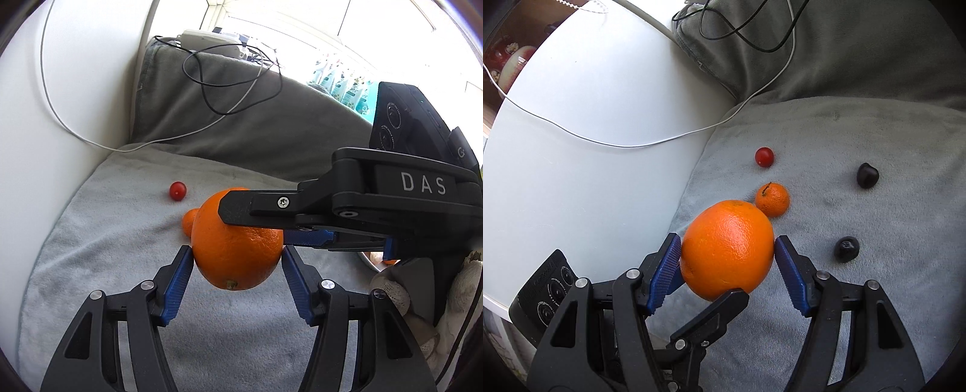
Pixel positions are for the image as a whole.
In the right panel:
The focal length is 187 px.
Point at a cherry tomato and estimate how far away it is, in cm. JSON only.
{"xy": [764, 156], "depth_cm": 22.5}
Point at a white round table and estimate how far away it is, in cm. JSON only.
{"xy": [589, 120], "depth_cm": 20.7}
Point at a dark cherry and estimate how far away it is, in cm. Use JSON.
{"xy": [867, 175], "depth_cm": 13.2}
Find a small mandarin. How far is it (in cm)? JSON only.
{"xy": [772, 199], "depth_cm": 18.2}
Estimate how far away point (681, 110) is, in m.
0.307
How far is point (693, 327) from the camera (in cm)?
8.1
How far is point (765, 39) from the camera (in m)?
0.194
